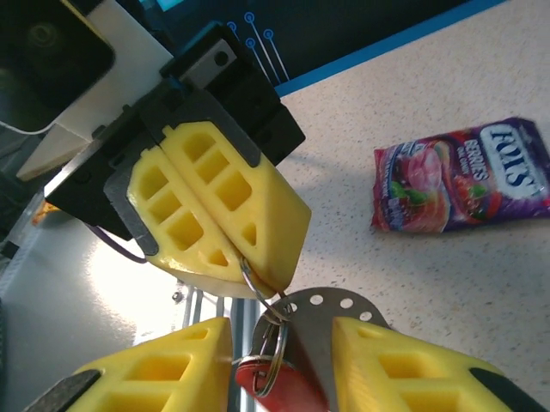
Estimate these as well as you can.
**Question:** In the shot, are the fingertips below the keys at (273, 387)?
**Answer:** No.

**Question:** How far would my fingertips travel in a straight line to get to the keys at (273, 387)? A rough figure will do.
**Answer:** The gap is 2 centimeters.

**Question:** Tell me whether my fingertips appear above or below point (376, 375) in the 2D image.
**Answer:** The fingertips appear above point (376, 375) in the 2D image.

